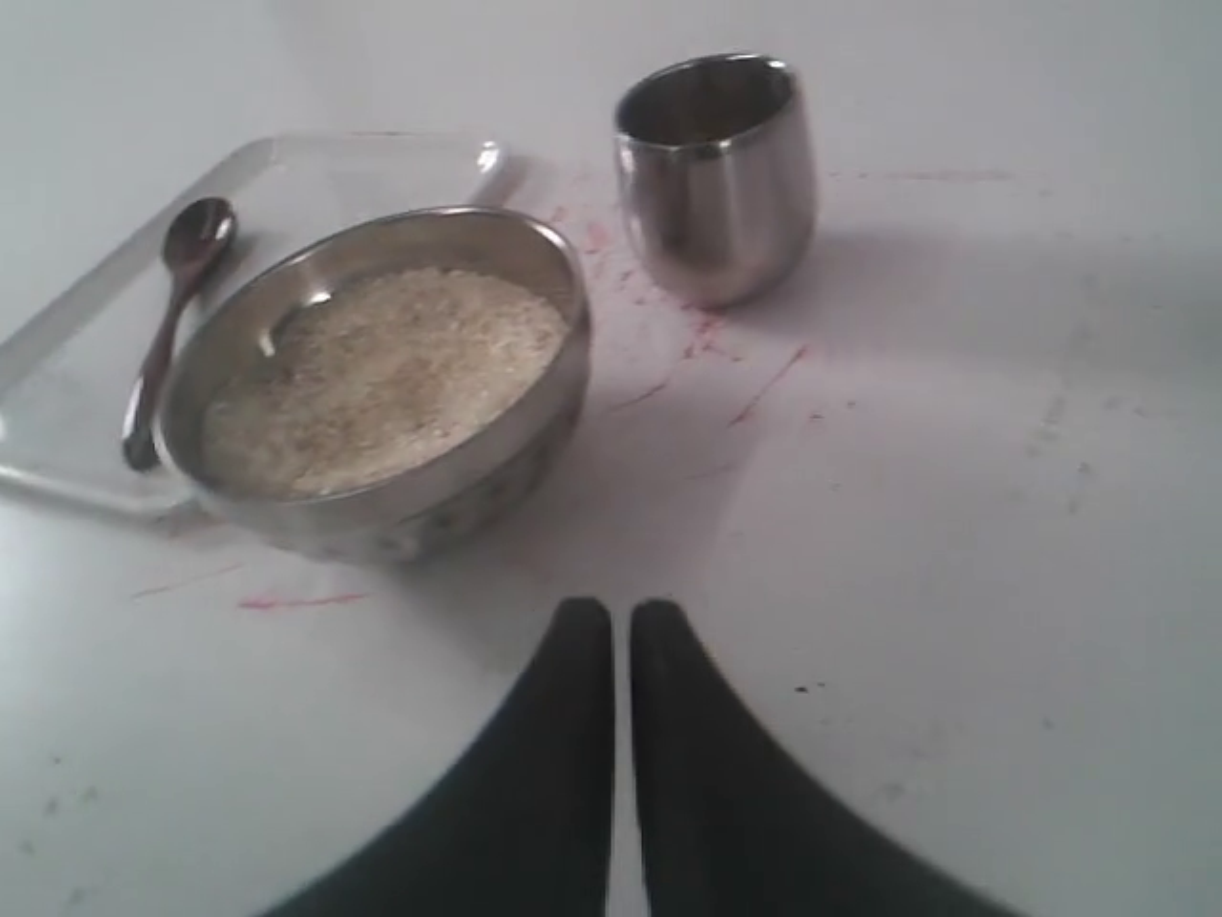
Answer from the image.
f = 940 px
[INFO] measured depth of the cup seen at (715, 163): 0.328 m
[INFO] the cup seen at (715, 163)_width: 0.073 m
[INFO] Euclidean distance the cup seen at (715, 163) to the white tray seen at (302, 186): 0.302 m
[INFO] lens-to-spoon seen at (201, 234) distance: 0.495 m
